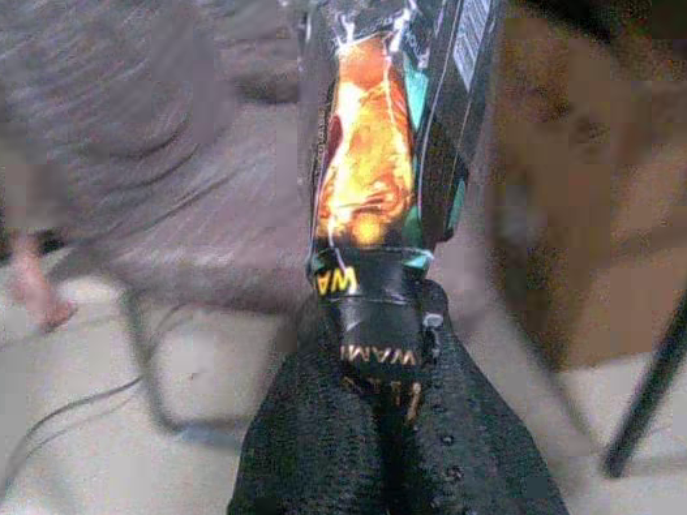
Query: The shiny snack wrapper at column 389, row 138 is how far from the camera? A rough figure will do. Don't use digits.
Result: Eight centimetres
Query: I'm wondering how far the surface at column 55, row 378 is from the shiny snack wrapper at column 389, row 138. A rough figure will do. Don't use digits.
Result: Ninety-six centimetres
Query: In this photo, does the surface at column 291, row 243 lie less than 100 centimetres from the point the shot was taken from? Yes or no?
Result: Yes
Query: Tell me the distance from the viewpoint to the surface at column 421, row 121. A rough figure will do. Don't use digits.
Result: Nine centimetres
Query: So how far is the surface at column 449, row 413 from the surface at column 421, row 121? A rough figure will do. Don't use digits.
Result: Five centimetres
